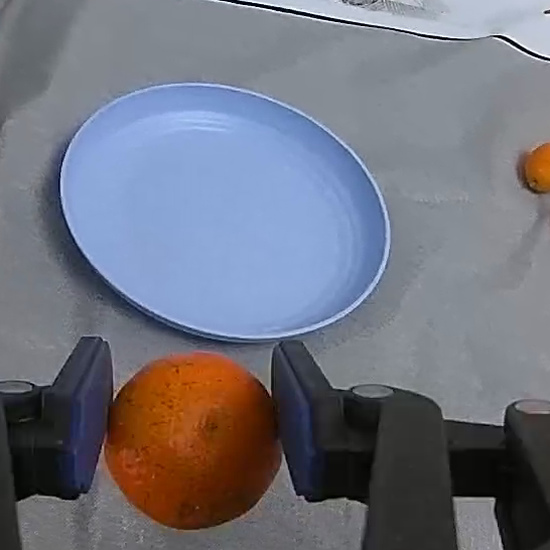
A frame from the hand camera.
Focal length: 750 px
Please report the distance between the lens and the orange located at (190,446). Reply in plain English. -> Looking through the camera, the orange located at (190,446) is about 4.9 inches away.
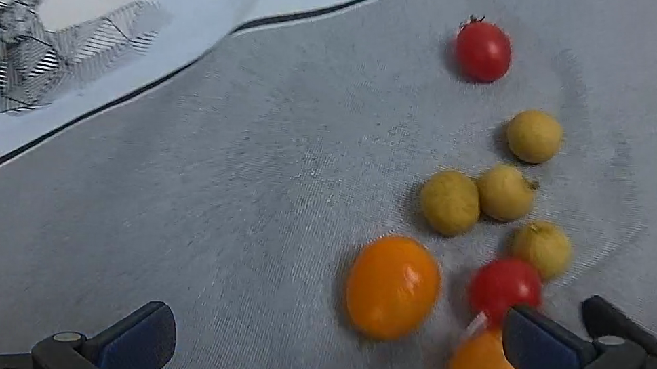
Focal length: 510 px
Please report the distance between the lens and the bigger orange located at (394,279). Reply in plain English. -> Looking through the camera, the bigger orange located at (394,279) is about 7.1 inches away.
